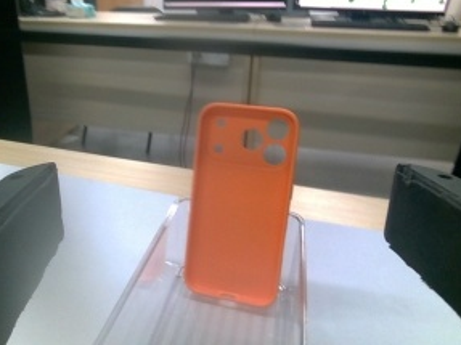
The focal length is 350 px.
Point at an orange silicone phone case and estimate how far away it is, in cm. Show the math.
Pixel: (246, 150)
Endpoints: (229, 299), (250, 106)
Apparent size = sqrt((250 - 229)**2 + (299 - 106)**2) = 194 px
Physical size ~ 15.3 cm
Distance = focal length * physical size / apparent size = 350 * 15.3 / 194 = 27.6 cm
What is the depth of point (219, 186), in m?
0.274
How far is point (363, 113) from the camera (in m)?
1.389
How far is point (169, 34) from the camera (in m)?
1.107
